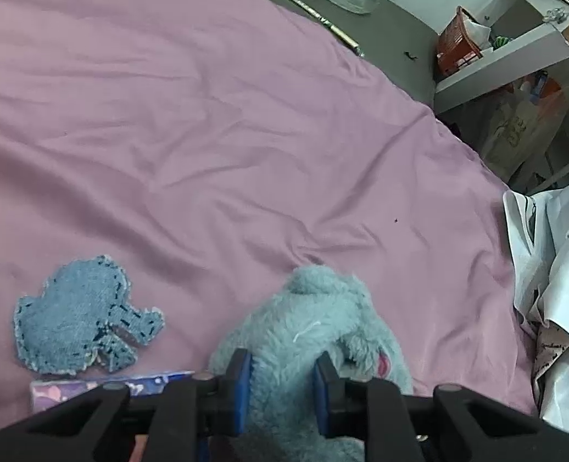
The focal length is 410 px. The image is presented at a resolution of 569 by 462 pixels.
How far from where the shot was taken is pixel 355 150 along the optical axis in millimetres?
338

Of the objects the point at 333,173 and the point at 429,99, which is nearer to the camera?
the point at 333,173

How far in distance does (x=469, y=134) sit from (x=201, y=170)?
776 mm

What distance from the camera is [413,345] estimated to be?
0.846 ft

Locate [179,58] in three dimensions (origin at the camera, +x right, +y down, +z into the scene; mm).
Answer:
(-81, -137, 295)

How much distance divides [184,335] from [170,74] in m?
0.194

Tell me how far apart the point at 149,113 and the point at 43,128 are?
0.239 ft

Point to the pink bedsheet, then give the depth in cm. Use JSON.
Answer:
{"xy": [178, 117], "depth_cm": 26.7}

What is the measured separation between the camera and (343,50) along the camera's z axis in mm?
417

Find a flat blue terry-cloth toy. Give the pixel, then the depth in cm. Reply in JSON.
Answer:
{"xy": [79, 320], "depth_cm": 15.3}

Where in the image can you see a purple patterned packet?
(61, 391)

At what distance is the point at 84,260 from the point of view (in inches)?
7.08

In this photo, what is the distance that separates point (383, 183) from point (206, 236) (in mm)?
161

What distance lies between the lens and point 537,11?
438 mm

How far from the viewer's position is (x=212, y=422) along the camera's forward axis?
9.2 centimetres

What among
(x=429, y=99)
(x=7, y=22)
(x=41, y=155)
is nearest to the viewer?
(x=41, y=155)

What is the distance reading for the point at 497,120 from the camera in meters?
0.730

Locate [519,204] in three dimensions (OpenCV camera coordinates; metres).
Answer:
(0.250, -0.032, 0.385)

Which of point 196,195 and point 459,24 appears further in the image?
point 459,24

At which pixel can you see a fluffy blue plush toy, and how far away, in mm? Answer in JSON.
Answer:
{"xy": [315, 315], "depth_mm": 151}

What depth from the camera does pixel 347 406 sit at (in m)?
0.097
